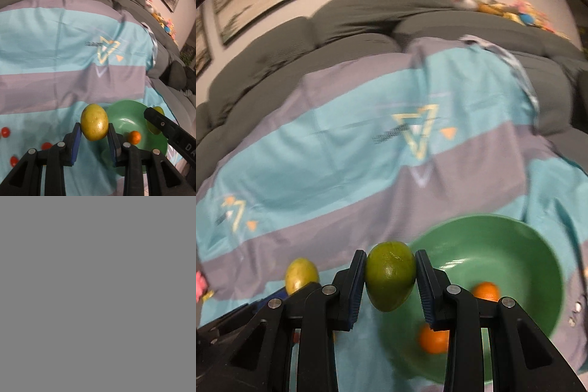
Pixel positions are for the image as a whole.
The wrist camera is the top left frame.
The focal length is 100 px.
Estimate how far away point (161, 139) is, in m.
0.232
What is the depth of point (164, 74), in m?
0.823
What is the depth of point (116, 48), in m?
0.393
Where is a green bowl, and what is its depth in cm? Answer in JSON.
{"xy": [127, 111], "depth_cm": 29.8}
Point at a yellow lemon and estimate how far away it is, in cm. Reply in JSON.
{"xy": [94, 122], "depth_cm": 10.3}
